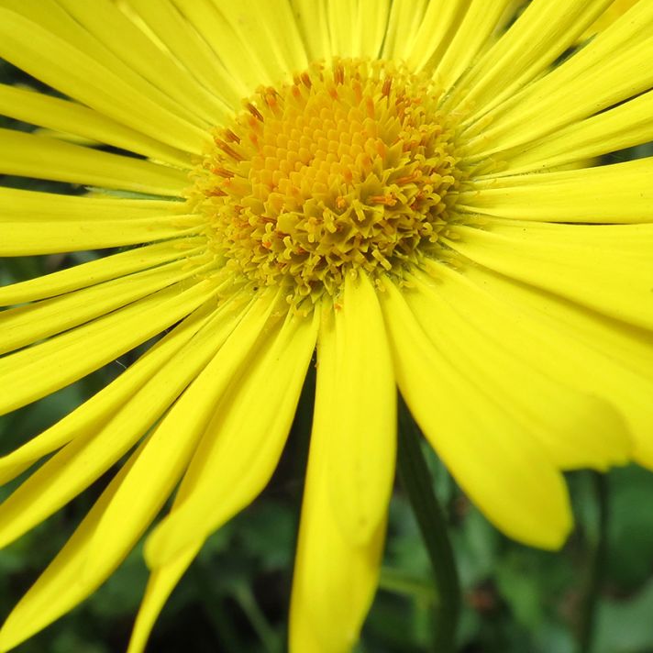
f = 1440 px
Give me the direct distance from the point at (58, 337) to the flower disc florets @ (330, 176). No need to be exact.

~2 cm

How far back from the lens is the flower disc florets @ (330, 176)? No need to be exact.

~10 cm

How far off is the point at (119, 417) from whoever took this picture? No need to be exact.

~9 cm

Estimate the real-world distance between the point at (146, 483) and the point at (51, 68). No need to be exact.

~3 cm

